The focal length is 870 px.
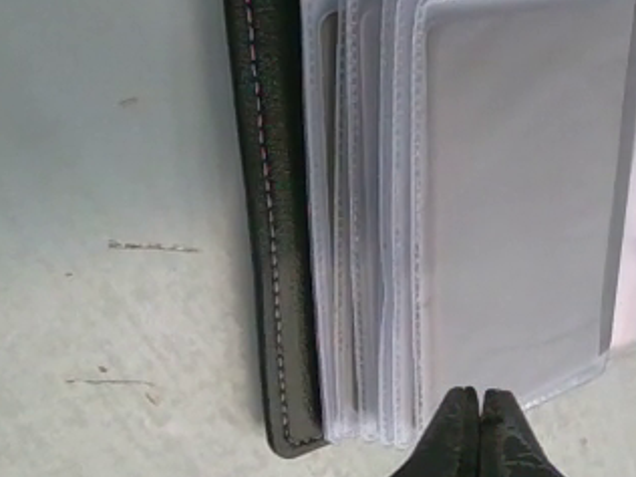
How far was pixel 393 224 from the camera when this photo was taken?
6.31 inches

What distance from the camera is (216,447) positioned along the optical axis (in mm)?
190

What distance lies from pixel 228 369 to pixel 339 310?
0.027 m

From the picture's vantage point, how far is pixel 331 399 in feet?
0.602

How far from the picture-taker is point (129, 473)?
0.185 metres

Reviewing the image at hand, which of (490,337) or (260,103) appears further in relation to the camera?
(490,337)

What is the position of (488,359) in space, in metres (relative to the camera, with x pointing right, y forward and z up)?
(0.037, 0.182, -0.026)

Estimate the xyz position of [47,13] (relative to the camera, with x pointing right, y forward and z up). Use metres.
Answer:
(-0.041, 0.147, 0.035)

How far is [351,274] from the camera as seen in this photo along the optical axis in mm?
171

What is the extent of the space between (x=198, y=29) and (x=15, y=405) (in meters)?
0.077

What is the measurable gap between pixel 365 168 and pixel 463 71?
0.025 m

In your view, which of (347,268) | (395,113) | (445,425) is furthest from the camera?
(347,268)

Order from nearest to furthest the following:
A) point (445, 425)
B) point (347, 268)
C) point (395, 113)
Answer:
point (445, 425) → point (395, 113) → point (347, 268)

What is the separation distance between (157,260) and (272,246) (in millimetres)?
21

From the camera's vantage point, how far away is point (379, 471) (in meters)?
0.209

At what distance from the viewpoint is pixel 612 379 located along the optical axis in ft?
0.742

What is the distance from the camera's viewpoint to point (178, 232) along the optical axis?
0.168m

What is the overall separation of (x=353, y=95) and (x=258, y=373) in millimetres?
64

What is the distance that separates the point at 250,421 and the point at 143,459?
23 mm

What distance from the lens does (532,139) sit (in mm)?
165

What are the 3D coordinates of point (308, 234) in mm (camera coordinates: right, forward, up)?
(-1, 171, 1)

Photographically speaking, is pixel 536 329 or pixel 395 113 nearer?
pixel 395 113
